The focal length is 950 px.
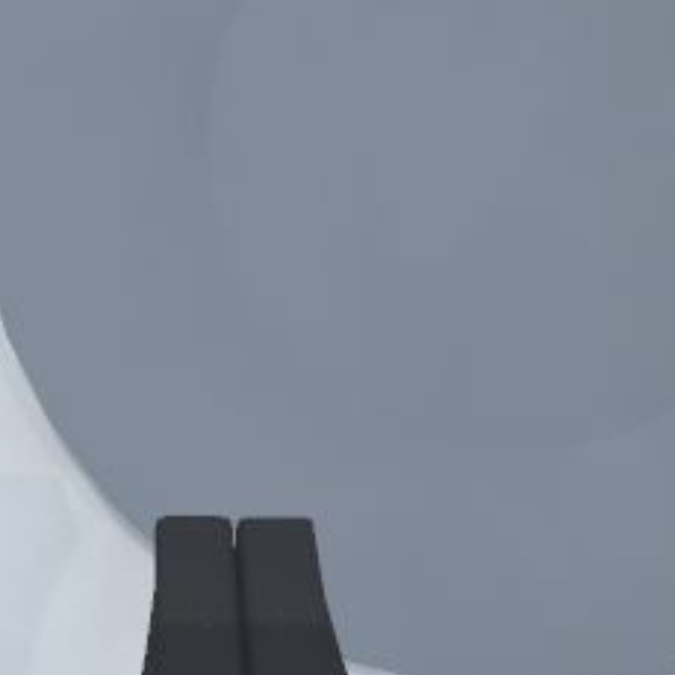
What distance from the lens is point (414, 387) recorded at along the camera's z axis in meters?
0.23

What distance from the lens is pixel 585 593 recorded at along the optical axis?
8.83 inches

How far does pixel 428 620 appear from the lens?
21.8 centimetres

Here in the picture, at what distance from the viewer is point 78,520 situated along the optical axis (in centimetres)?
22.1

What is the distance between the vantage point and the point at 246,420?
0.22m

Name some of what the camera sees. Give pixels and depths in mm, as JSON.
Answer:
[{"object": "plate", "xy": [517, 110], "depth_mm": 230}]

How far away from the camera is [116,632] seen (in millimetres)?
223
